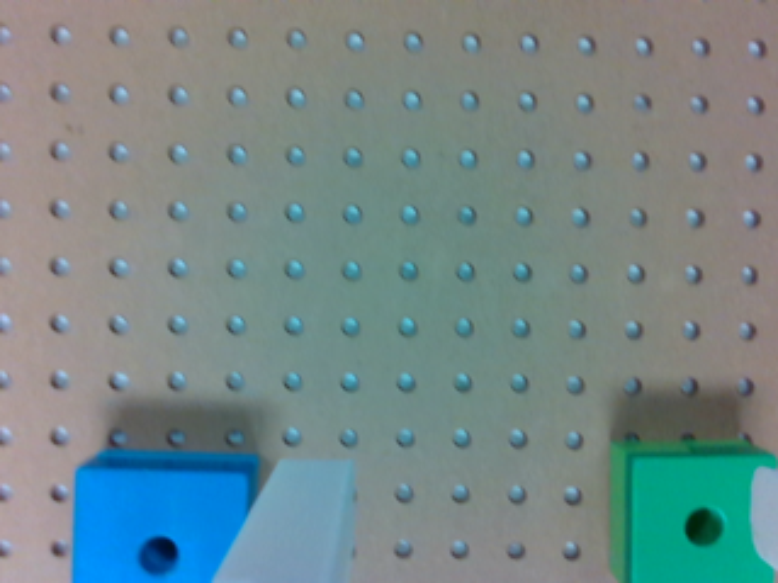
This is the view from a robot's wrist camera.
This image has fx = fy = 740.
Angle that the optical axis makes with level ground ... 87 degrees
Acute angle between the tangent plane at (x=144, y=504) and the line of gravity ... 89 degrees
